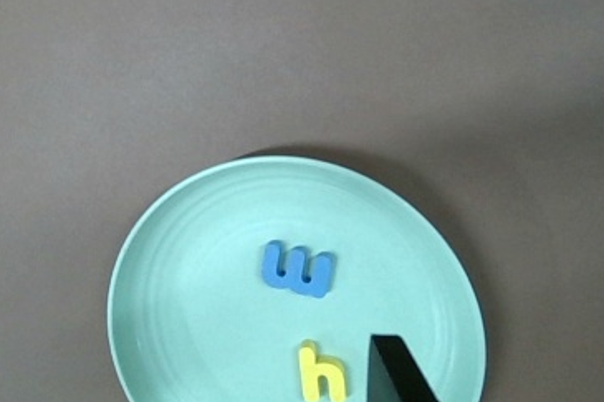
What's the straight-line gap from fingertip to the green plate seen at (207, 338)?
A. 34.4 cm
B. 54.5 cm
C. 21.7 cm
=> C
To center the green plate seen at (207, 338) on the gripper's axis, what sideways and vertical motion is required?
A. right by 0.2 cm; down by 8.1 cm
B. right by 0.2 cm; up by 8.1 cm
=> A
